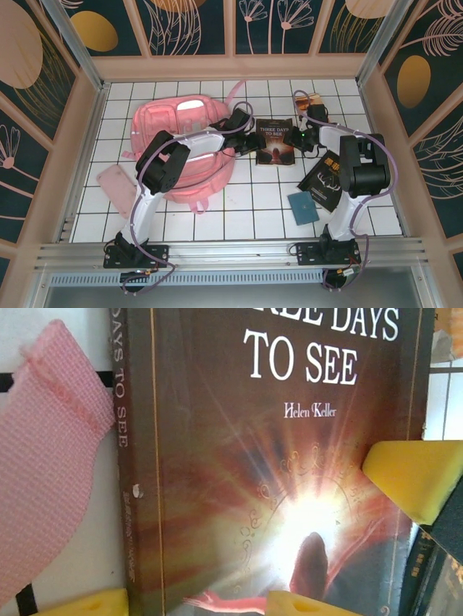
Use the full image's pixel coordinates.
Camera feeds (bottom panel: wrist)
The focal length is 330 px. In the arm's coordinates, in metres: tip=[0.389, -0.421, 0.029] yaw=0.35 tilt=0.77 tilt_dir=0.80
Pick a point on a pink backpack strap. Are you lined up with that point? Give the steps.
Pink backpack strap: pixel (4, 509)
Going straight down, the gripper lands at: (192, 600)
Offset right in the image ≈ -0.044 m
Offset up in the image ≈ 0.033 m
Image right, in the arm's axes = (cos(yaw), sin(yaw)) = (cos(0.35), sin(0.35)) = (0.939, 0.343)
Image up, in the arm's axes = (-sin(yaw), cos(yaw)) = (-0.343, 0.939)
Move = offset right × image right + offset up × image up = -0.044 × (0.939, 0.343) + 0.033 × (-0.343, 0.939) = (-0.053, 0.016) m
Target = tip + move = (0.389, -0.421) + (-0.053, 0.016) = (0.336, -0.405) m
Length of the move = √((-0.053)² + 0.016²) = 0.055 m
Lined up (within 0.02 m)? 0.055 ≥ 0.02, so no
